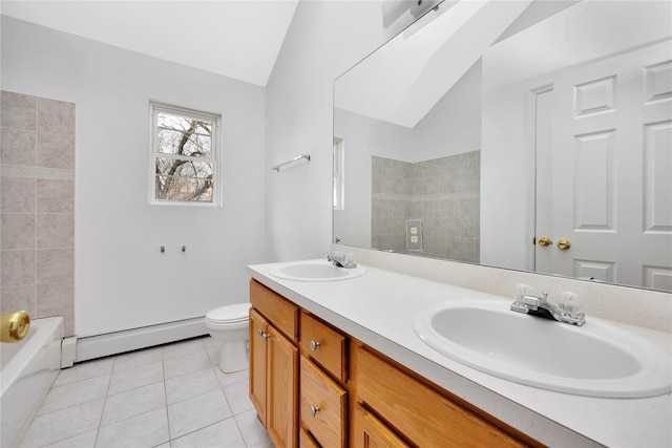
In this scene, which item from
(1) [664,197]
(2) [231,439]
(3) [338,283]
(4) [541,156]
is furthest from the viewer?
(2) [231,439]

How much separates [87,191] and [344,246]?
2048 mm

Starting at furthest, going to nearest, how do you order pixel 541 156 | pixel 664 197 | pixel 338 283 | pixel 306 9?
pixel 306 9, pixel 338 283, pixel 541 156, pixel 664 197

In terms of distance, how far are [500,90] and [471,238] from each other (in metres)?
0.55

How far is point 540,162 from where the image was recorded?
90 centimetres

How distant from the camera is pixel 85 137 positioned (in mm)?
2127

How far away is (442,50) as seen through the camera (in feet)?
3.99

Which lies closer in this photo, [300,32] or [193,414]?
[193,414]

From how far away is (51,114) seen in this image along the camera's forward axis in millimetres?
2008

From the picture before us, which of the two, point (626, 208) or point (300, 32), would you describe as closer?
point (626, 208)

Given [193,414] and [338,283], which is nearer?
[338,283]

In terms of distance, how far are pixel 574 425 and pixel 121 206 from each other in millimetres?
2838

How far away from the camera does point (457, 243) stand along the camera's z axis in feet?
3.74

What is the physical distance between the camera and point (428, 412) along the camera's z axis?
1.77 ft

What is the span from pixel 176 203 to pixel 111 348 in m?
1.28

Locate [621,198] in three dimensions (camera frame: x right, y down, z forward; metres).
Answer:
(0.77, -0.07, 0.75)

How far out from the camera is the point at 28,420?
1473 mm

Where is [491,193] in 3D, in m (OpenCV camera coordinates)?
(0.58, -0.11, 1.02)

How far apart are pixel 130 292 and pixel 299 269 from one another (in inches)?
66.8

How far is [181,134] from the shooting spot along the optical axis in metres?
2.62

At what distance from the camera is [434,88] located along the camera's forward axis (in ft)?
4.02

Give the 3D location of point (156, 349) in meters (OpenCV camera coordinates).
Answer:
(-1.53, 1.08, 2.37)

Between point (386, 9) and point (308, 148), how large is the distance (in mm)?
1004
